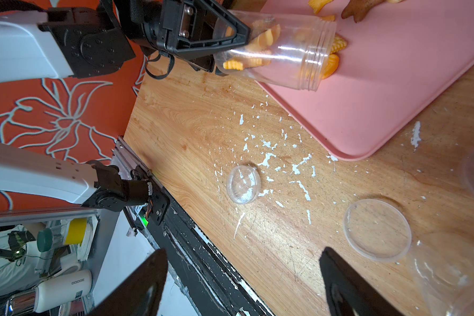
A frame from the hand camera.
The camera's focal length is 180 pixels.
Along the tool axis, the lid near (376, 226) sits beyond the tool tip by 95 millimeters.
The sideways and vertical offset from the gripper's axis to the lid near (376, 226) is 158 millimeters to the right and 79 millimeters down.
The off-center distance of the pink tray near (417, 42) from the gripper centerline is 204 millimeters to the right.
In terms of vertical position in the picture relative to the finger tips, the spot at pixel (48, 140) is further up.
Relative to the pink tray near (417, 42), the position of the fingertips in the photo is lower.
